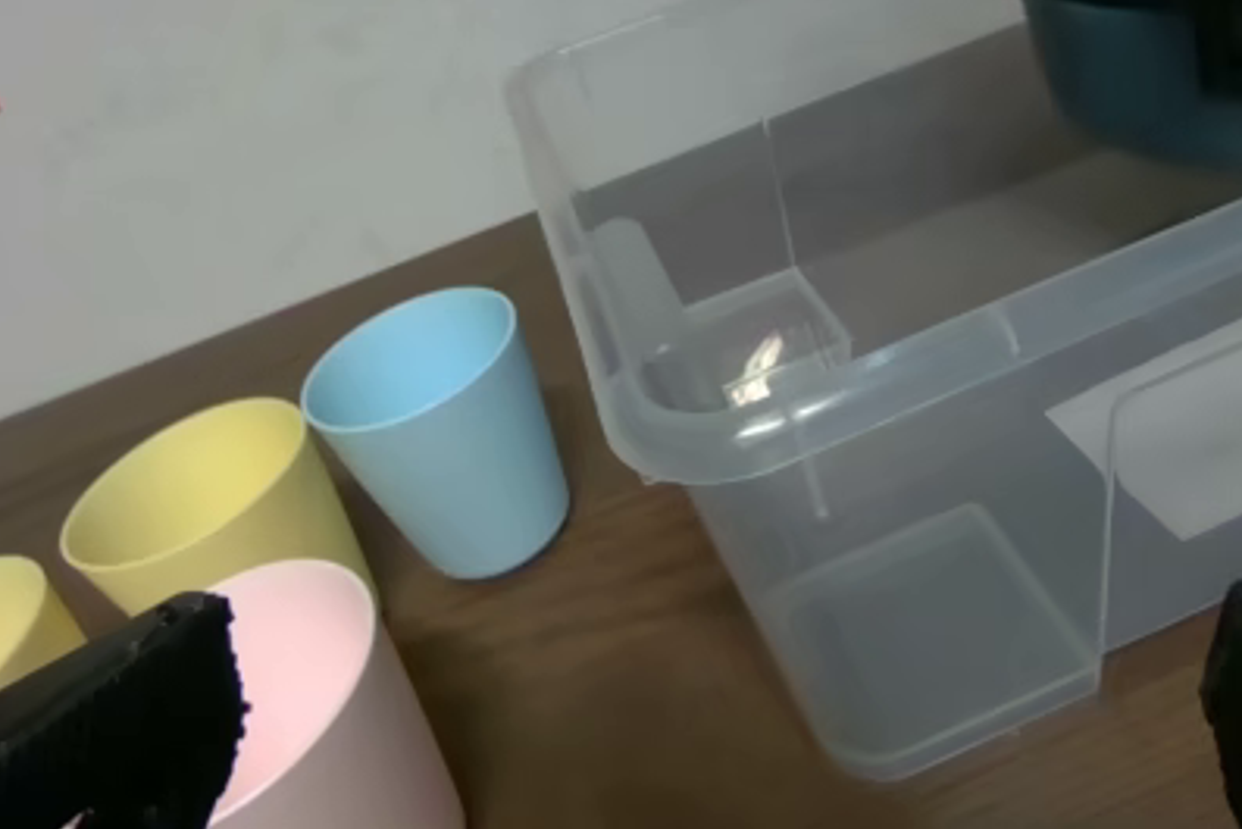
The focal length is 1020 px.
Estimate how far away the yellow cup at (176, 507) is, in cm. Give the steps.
Real size: about 8.2 cm
Edge pixels: (63, 525), (329, 485)
Apparent size = sqrt((329 - 63)^2 + (525 - 485)^2) = 269 px
Distance = focal length * real size / apparent size = 1020 * 8.2 / 269 = 31.1 cm
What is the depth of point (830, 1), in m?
0.43
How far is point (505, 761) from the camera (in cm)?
29.7
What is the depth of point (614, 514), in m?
0.37
